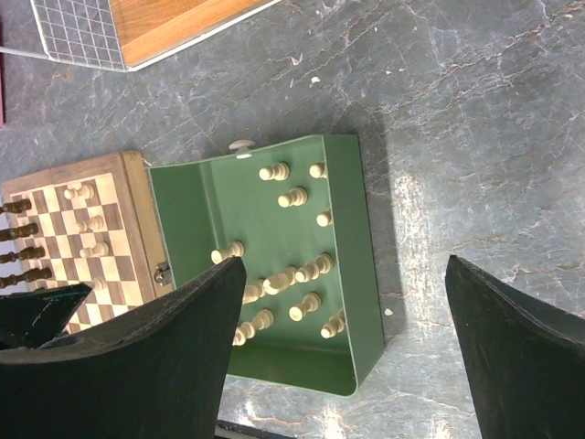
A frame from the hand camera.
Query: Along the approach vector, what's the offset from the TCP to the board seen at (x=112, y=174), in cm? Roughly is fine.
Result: Roughly 23 cm.
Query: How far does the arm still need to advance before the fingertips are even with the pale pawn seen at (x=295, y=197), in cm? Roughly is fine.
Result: Roughly 15 cm.
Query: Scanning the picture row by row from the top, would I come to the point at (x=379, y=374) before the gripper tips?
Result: No.
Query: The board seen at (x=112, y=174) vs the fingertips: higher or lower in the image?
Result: Higher.
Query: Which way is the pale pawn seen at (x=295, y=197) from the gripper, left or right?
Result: Left.
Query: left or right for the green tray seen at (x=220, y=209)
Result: Left.
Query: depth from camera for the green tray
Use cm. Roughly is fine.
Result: Roughly 40 cm.
